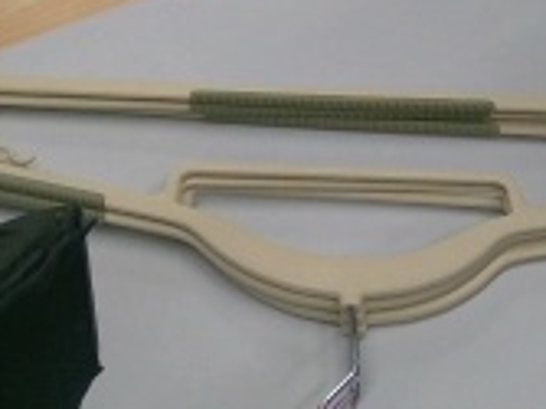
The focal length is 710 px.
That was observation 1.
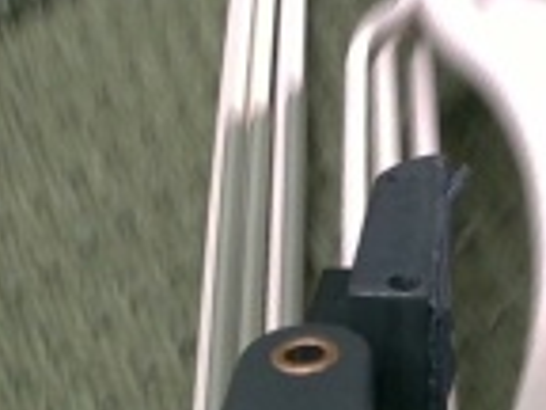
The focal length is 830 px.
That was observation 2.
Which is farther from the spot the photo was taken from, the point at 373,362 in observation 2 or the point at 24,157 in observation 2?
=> Farther: the point at 24,157 in observation 2
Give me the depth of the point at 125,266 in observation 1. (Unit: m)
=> 0.295 metres, roughly.
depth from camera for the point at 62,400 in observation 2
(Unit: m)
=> Approximately 0.252 metres.
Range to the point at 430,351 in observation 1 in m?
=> That's 0.265 metres.
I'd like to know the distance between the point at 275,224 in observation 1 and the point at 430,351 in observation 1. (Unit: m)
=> Roughly 0.087 metres in a straight line.
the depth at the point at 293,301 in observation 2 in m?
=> Roughly 0.241 metres.
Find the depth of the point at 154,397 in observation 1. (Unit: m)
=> I'd estimate 0.253 metres.
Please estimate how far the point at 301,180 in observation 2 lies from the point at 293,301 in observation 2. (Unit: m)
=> They're about 0.040 metres apart.
